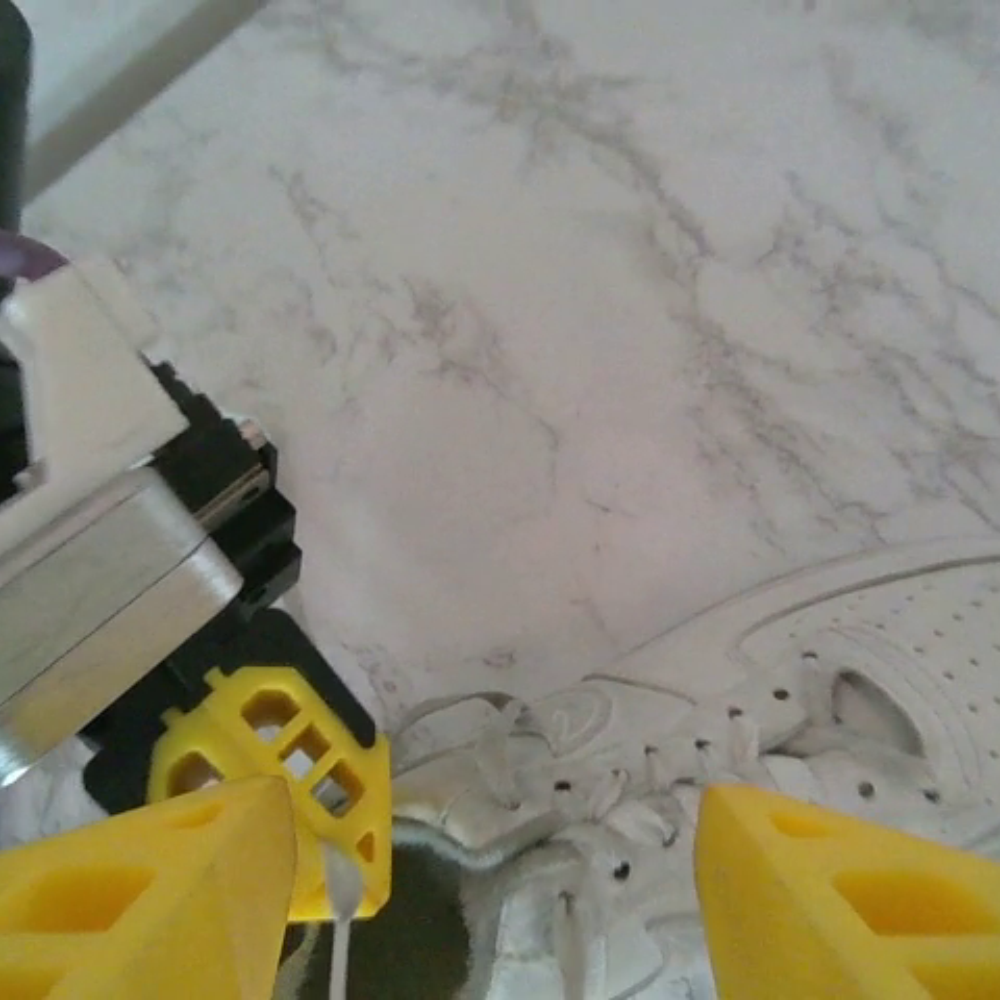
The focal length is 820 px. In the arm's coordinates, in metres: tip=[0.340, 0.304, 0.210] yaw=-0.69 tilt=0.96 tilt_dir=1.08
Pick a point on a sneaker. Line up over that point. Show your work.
Sneaker: at (934, 688)
Where the gripper would land: (619, 886)
Gap right in the image ≈ 0.077 m
Gap up in the image ≈ 0.047 m
Image right, in the arm's axes = (cos(yaw), sin(yaw)) = (cos(-0.69), sin(-0.69)) = (0.771, -0.637)
Image up, in the arm's axes = (-sin(yaw), cos(yaw)) = (0.637, 0.771)
Move = gap right · image right + gap up · image up = 0.077 · (0.771, -0.637) + 0.047 · (0.637, 0.771) = (0.089, -0.013) m
Target = tip + move = (0.340, 0.304) + (0.089, -0.013) = (0.429, 0.291) m
Distance to move = √(0.089² + (-0.013)²) = 0.090 m
Lined up before moving (within 0.02 m)? 0.090 ≥ 0.02, so no
